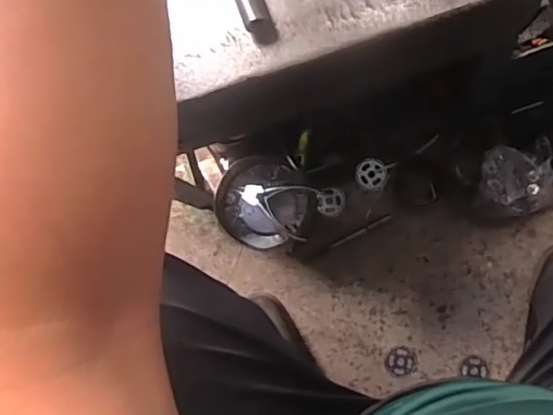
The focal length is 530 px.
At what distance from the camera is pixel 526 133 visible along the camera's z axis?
31.95 inches

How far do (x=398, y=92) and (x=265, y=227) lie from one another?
0.31 metres

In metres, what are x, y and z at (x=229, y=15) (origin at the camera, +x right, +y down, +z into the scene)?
(-0.037, -0.166, 0.476)

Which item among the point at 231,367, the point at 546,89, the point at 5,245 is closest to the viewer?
the point at 5,245

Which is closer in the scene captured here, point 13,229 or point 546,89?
point 13,229

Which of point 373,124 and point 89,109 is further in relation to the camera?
point 373,124

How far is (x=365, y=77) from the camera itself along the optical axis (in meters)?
0.84

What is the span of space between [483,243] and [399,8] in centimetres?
49.9

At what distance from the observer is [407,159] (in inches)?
33.44

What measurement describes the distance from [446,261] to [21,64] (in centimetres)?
74.4

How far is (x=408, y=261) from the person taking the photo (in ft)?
2.77

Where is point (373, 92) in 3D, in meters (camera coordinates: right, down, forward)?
(0.161, -0.187, 0.849)

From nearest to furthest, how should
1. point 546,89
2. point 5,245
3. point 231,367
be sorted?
point 5,245
point 231,367
point 546,89

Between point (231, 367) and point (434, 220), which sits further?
point (434, 220)

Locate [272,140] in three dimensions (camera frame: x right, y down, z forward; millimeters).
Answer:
(0, -106, 859)

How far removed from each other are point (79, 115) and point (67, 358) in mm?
82

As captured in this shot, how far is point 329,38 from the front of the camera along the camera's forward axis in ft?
1.48

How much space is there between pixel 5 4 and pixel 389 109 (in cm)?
71.3

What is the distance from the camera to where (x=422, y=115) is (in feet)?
2.75

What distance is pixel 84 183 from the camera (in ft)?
0.65

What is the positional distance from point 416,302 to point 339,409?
383 millimetres

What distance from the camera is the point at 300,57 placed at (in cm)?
45.4

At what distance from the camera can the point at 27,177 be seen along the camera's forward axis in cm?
18.9
